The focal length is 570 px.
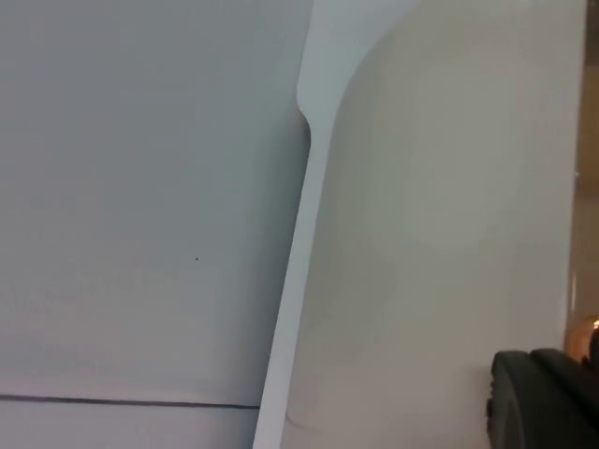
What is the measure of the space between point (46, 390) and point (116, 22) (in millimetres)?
235

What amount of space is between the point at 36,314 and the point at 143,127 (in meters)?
0.142

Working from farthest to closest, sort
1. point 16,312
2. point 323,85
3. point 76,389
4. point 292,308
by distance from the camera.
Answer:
point 323,85
point 292,308
point 76,389
point 16,312

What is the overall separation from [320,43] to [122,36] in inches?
8.88

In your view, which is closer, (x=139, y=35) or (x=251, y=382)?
(x=139, y=35)

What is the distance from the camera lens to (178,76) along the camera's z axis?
42.2 centimetres

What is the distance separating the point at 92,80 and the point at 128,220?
0.303 ft

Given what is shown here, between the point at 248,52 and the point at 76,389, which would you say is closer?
the point at 76,389

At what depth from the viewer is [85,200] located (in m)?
0.362

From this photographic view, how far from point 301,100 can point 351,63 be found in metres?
0.057

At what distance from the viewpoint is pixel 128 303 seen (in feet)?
1.299

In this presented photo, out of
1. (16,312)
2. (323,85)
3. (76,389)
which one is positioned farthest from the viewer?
(323,85)

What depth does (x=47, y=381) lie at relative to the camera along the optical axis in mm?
349

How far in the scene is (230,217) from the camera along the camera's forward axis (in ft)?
1.581

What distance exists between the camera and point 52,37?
33.7cm

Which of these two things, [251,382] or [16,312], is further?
[251,382]

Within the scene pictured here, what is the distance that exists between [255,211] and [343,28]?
7.62 inches

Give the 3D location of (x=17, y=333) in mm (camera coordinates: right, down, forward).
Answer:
(-163, 56, 330)

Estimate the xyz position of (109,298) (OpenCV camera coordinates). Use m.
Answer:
(-0.128, 0.042, 0.382)

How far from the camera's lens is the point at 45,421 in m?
0.350

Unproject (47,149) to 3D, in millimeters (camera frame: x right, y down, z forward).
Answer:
(-150, -50, 338)

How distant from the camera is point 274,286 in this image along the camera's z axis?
0.542 metres

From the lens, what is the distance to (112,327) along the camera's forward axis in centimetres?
38.7
